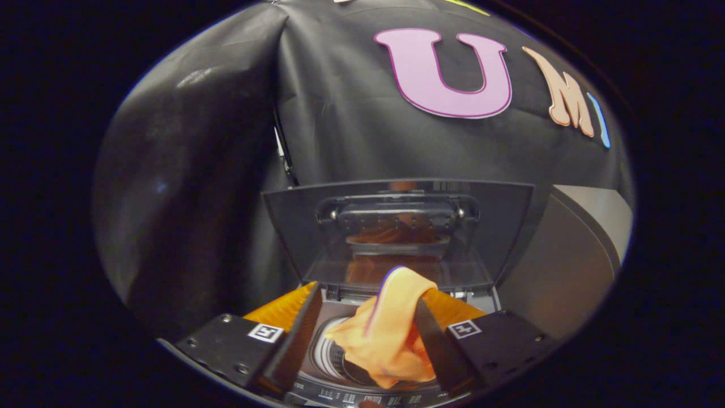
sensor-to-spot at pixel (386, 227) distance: 22cm
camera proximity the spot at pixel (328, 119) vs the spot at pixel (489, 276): The spot at pixel (489, 276)
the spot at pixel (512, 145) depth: 32cm
